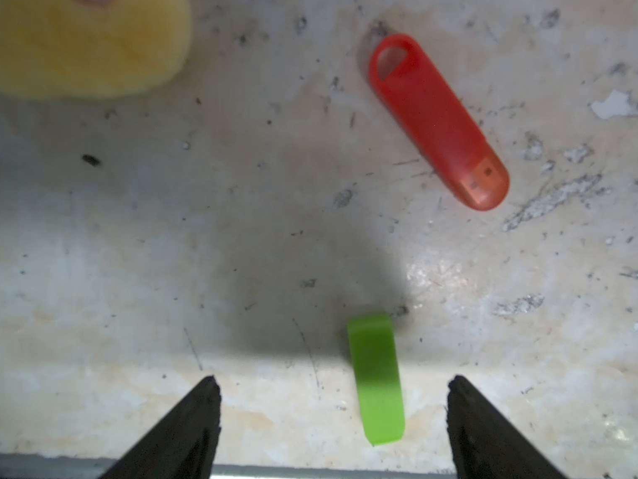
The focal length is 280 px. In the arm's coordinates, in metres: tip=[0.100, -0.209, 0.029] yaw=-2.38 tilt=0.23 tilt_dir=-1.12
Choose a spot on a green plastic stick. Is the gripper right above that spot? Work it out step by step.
Green plastic stick: pixel (370, 330)
Where the gripper would land: (341, 342)
Error right in the image ≈ 0.012 m
Error up in the image ≈ 0.008 m
Image right, in the arm's axes = (cos(yaw), sin(yaw)) = (cos(-2.38), sin(-2.38)) = (-0.724, -0.690)
Image up, in the arm's axes = (-sin(yaw), cos(yaw)) = (0.690, -0.724)
Move = error right * image right + error up * image up = 0.012 * (-0.724, -0.690) + 0.008 * (0.690, -0.724) = (-0.003, -0.014) m
Goal = tip + move = (0.100, -0.209) + (-0.003, -0.014) = (0.097, -0.223) m
Length of the move = sqrt((-0.003)^2 + (-0.014)^2) = 0.014 m
Lined up (within 0.02 m)? 0.014 < 0.02, so yes
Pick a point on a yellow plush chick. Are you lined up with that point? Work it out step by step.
Yellow plush chick: pixel (91, 37)
Where the gripper would land: (341, 342)
Error right in the image ≈ -0.060 m
Error up in the image ≈ 0.098 m
Image right, in the arm's axes = (cos(yaw), sin(yaw)) = (cos(-2.38), sin(-2.38)) = (-0.724, -0.690)
Image up, in the arm's axes = (-sin(yaw), cos(yaw)) = (0.690, -0.724)
Move = error right * image right + error up * image up = -0.060 * (-0.724, -0.690) + 0.098 * (0.690, -0.724) = (0.111, -0.030) m
Goal = tip + move = (0.100, -0.209) + (0.111, -0.030) = (0.211, -0.239) m
Length of the move = sqrt(0.111^2 + (-0.030)^2) = 0.115 m
Lined up (within 0.02 m)? 0.115 >= 0.02, so no
